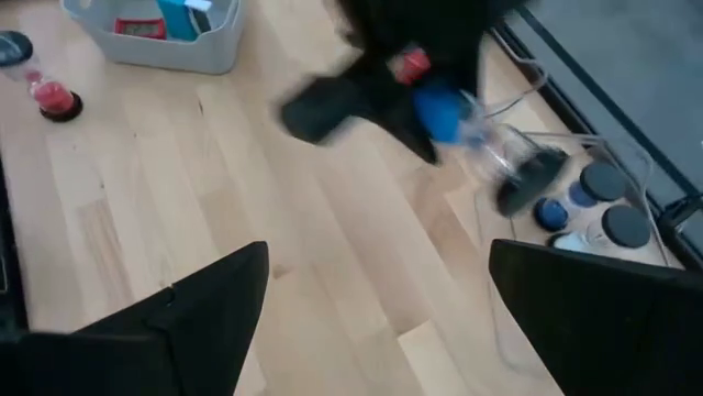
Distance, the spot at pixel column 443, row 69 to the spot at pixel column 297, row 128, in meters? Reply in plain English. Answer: I get 0.110 m.
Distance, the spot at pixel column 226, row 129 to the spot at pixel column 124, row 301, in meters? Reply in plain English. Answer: I get 0.235 m.
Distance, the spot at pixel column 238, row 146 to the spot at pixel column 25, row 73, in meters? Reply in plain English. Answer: I get 0.307 m.
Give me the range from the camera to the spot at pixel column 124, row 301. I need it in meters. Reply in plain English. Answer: Looks like 0.374 m.
